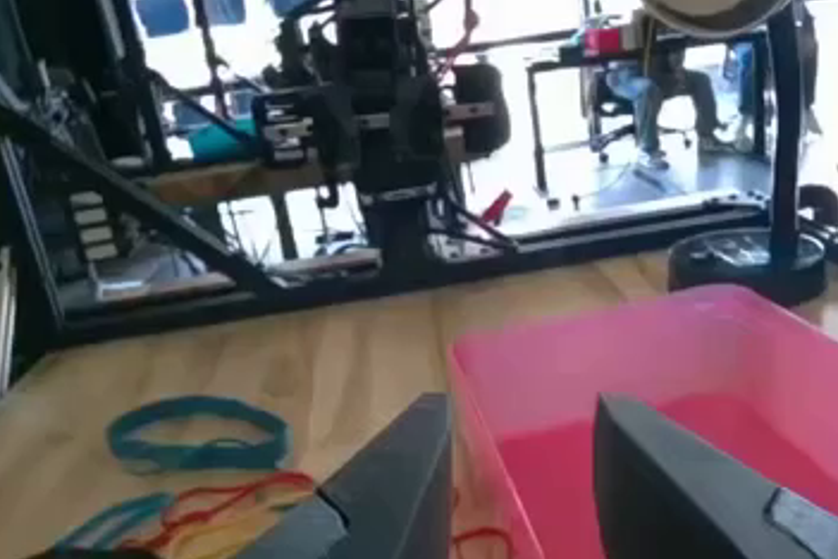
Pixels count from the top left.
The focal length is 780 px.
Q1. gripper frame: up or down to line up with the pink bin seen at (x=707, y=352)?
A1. Down.

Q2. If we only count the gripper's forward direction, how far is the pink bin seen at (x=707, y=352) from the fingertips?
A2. 35.1 centimetres.

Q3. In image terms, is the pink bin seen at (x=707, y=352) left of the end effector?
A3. No.

